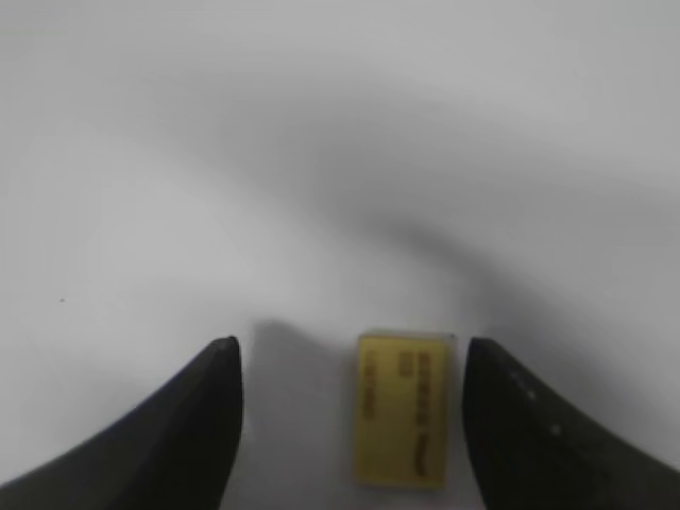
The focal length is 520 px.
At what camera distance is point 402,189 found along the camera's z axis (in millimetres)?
134

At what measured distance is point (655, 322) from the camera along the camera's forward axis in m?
0.128

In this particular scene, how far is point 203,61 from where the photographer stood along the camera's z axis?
0.140 m

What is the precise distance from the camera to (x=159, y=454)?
7.4cm

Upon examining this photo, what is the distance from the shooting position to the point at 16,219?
137 mm

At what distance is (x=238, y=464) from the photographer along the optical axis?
0.128 meters

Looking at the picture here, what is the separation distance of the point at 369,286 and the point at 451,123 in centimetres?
4.7

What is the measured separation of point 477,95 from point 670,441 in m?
0.096

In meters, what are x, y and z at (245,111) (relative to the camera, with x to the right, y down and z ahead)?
(-0.025, -0.033, 0.138)

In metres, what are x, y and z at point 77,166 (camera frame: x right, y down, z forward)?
(-0.069, -0.019, 0.138)

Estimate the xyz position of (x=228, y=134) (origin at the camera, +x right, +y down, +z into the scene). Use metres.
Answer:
(-0.029, -0.027, 0.138)

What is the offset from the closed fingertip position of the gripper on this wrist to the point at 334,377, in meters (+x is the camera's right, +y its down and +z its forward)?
(-0.004, 0.003, 0.009)

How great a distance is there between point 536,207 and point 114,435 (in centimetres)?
10.6

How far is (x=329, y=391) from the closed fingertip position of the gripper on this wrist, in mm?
12

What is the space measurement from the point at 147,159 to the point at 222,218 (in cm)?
2.5

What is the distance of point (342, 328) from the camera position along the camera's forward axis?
0.131m

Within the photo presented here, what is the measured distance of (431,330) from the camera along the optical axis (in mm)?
130

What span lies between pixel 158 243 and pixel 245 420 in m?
0.050

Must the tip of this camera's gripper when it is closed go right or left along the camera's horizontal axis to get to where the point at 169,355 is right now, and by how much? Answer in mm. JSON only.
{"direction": "left", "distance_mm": 45}

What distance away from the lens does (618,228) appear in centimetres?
13.1

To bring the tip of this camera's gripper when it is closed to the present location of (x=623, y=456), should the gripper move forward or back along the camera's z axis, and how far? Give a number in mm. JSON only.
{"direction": "back", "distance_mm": 47}

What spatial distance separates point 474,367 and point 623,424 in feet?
0.152
